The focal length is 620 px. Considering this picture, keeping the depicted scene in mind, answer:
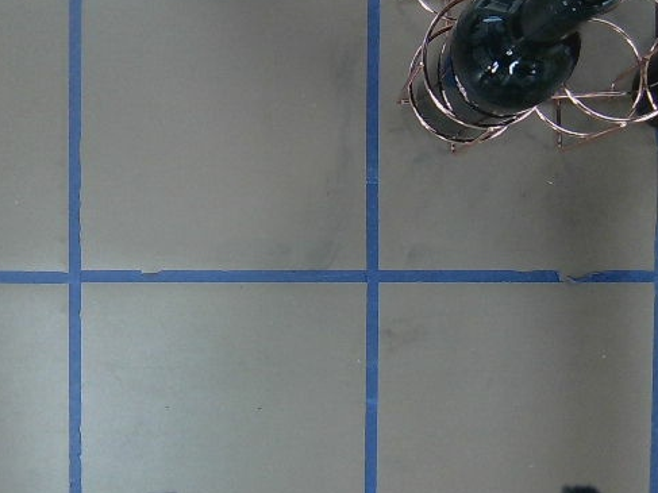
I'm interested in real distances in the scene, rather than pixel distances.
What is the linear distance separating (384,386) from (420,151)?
0.640ft

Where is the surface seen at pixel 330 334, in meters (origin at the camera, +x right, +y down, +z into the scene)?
(0.001, 0.072, 0.511)

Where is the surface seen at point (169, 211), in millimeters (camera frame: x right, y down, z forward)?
(-130, -29, 510)

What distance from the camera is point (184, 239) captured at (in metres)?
0.51

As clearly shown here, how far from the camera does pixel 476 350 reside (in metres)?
0.51

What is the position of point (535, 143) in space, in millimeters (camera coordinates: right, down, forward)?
(169, -84, 514)

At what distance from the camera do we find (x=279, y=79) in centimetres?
51.2

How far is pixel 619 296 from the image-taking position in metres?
0.51

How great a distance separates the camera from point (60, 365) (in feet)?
1.67

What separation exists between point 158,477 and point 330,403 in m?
0.15

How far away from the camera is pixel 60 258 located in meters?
0.51

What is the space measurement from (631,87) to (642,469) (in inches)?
12.38

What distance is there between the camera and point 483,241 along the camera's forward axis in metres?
0.51

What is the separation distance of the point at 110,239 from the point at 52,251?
0.05 metres

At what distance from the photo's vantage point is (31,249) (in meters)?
0.51

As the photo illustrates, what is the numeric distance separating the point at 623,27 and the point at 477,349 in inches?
11.35

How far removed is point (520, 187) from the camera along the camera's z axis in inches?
20.23

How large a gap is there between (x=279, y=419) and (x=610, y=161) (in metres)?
0.34
